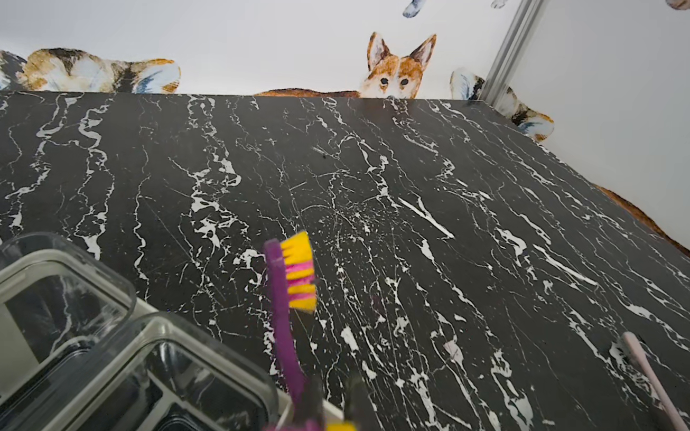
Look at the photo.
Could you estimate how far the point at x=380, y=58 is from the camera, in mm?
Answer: About 655 millimeters
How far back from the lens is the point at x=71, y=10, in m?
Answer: About 0.440 meters
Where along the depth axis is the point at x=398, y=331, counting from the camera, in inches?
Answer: About 12.4 inches
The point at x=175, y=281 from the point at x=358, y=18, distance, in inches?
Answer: About 19.8 inches
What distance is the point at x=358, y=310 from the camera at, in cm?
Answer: About 32.1 centimeters
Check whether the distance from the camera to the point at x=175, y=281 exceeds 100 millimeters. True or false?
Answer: True
